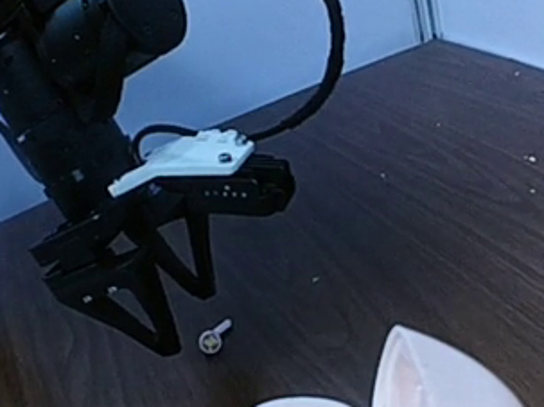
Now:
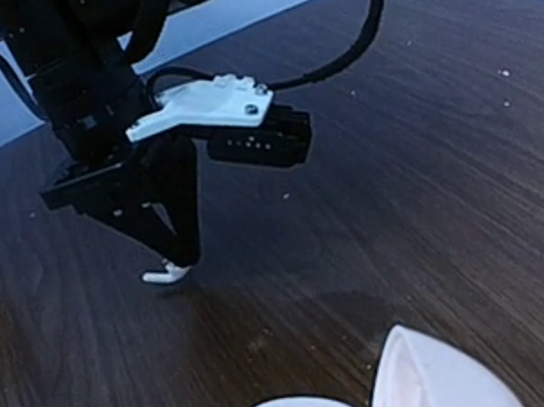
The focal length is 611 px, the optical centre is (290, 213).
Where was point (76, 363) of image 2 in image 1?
out of view
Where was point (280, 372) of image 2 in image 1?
out of view
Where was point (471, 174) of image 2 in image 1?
[496, 263]
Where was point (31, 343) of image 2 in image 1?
out of view
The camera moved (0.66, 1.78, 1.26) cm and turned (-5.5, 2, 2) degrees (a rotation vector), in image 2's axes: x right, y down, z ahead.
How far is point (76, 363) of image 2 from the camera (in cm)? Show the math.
Match in image 1: out of view, so can't triangulate
Depth by eye ≈ 36.9 cm
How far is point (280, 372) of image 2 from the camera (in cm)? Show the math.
Match in image 1: out of view, so can't triangulate
Depth by eye ≈ 32.8 cm
